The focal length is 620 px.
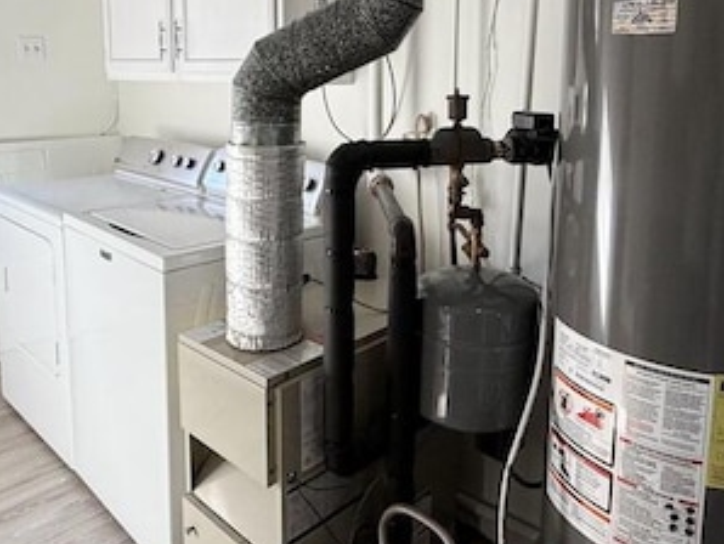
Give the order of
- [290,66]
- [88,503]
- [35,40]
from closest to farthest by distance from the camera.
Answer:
[290,66]
[88,503]
[35,40]

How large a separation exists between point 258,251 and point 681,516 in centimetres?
95

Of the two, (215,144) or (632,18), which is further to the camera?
(215,144)

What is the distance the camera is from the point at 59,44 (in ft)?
9.89

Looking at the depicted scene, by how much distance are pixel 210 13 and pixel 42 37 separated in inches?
57.3

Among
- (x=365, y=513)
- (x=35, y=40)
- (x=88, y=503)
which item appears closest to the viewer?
(x=365, y=513)

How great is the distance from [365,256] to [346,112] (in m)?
0.58

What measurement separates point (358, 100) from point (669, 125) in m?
1.32

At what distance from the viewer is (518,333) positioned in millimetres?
1336

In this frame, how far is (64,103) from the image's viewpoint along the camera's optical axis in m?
3.12

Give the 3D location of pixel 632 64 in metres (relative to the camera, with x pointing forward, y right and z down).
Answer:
(0.88, 0.41, -0.32)

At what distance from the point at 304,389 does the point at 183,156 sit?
4.78 feet

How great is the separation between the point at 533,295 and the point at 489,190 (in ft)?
1.74

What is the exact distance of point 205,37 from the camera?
206 centimetres

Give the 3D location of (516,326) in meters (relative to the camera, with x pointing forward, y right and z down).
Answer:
(1.33, 0.33, 0.10)

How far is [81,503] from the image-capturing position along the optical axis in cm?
231

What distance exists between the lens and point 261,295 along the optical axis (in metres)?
1.49

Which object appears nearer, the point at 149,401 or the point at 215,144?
the point at 149,401

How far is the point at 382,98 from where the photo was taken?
194cm

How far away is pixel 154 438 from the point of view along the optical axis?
6.10 ft

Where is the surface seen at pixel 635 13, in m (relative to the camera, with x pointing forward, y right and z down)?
(0.86, 0.41, -0.39)

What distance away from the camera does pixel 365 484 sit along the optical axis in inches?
67.0

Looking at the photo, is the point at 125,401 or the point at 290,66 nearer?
the point at 290,66
